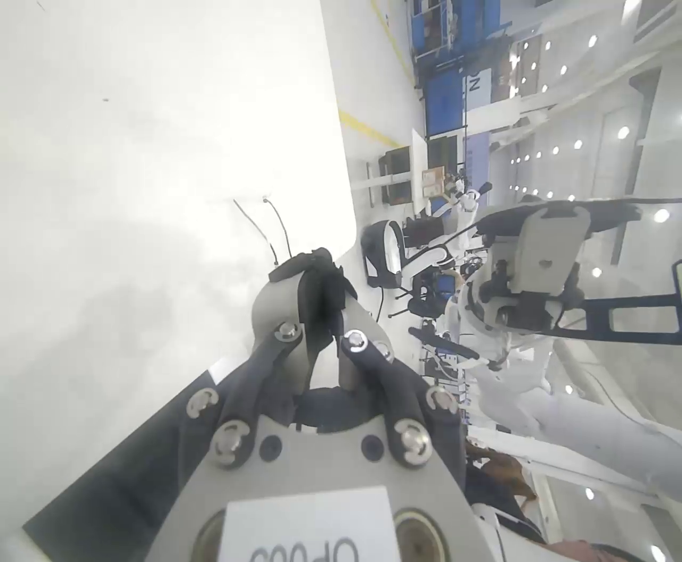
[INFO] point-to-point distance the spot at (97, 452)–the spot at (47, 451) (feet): 0.1
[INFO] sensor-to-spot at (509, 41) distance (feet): 13.3
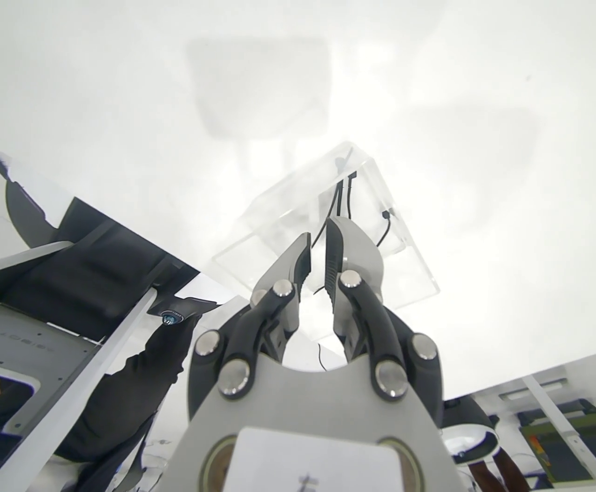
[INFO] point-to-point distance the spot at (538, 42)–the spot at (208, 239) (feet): 0.7
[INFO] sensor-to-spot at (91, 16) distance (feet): 0.3
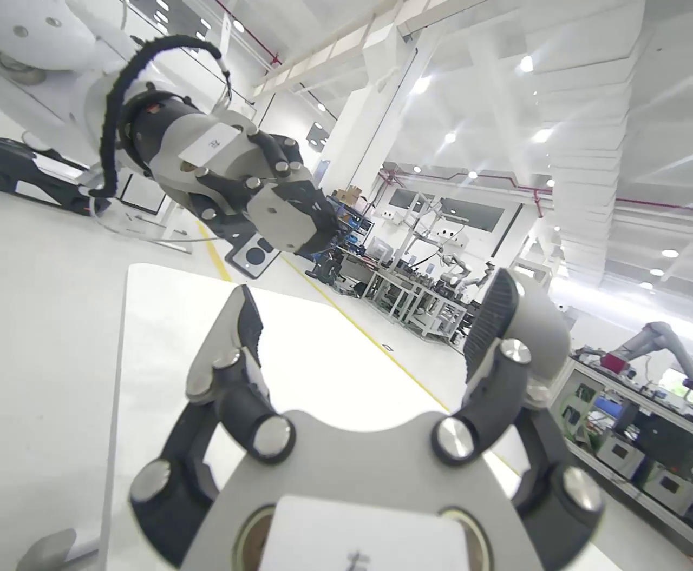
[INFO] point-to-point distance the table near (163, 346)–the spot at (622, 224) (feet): 25.9
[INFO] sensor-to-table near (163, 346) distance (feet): 1.1
